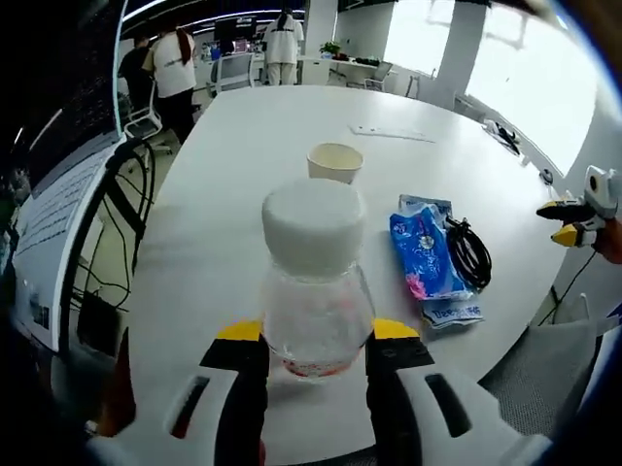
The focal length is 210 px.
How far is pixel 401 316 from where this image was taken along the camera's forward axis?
20.8 centimetres

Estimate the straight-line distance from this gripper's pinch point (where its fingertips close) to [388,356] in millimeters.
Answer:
64

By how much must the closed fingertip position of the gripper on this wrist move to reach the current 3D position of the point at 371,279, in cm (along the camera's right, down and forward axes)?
(6.8, 0.7, 11.1)

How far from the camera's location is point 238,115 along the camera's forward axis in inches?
20.54

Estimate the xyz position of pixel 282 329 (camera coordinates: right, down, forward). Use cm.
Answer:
(-1.5, 4.3, 8.2)

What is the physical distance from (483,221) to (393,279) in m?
0.281

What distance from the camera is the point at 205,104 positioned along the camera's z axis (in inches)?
106.05

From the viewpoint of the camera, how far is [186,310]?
188 millimetres

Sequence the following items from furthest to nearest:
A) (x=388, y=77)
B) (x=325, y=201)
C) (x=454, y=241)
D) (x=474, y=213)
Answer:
(x=388, y=77) → (x=474, y=213) → (x=454, y=241) → (x=325, y=201)

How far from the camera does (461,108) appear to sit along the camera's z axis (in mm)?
1567

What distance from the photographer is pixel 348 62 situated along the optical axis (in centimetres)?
244.6

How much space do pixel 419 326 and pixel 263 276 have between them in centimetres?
19.2

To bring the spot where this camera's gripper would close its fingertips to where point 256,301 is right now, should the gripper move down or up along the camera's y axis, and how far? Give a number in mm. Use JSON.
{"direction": "down", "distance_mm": 26}

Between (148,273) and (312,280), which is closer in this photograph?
(312,280)

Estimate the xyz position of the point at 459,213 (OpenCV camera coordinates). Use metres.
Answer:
(0.277, -0.036, 0.331)

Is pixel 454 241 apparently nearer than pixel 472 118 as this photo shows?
Yes

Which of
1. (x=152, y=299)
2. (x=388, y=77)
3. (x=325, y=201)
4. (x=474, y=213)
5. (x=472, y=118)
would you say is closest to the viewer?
(x=325, y=201)

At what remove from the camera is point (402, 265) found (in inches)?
8.96

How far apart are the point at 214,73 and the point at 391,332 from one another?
8.925 ft

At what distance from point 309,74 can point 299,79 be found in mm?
168

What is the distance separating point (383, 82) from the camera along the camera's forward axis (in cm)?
231.1

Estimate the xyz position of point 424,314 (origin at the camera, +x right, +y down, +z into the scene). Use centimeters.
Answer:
(12.0, 9.3, 19.5)

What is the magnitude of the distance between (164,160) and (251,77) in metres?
1.383

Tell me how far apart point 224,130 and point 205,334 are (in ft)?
1.573

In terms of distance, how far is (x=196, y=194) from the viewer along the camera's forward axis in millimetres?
299

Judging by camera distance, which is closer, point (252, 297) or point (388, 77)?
point (252, 297)

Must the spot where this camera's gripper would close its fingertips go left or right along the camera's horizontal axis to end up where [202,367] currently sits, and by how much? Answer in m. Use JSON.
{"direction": "left", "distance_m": 0.044}
